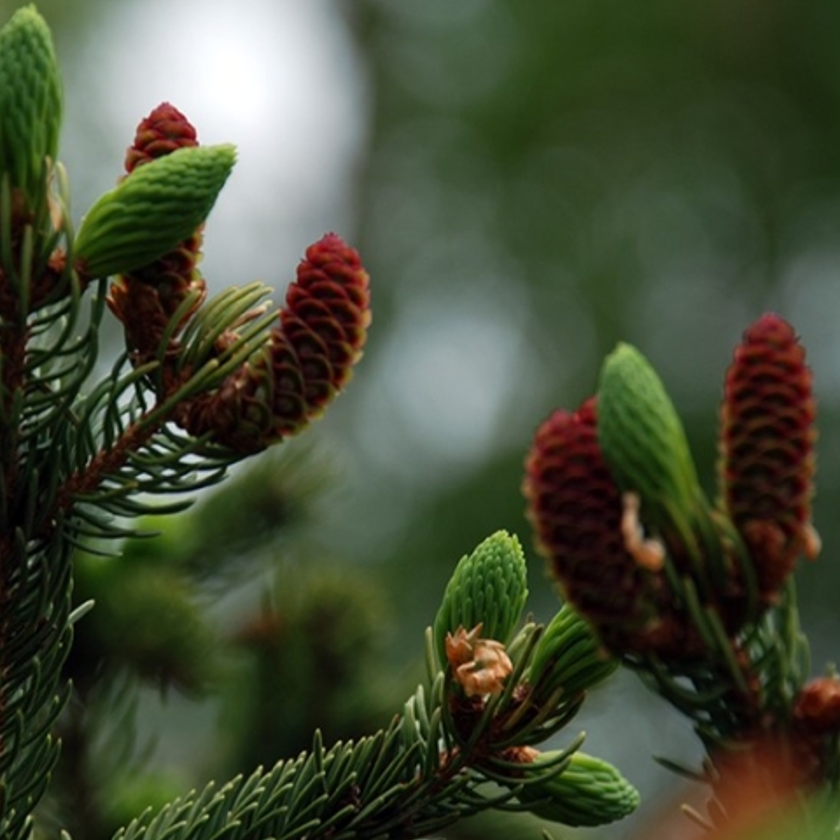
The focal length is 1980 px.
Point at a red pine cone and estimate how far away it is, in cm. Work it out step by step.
Pixel: (769, 450)
Endpoints: (765, 314), (772, 597)
Apparent size = sqrt((772 - 765)**2 + (597 - 314)**2) = 283 px
Actual size ~ 4.1 cm
Depth = focal length * actual size / apparent size = 1980 * 4.1 / 283 = 28.7 cm
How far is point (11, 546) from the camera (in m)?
0.329
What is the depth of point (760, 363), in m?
0.291
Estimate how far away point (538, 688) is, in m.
0.335
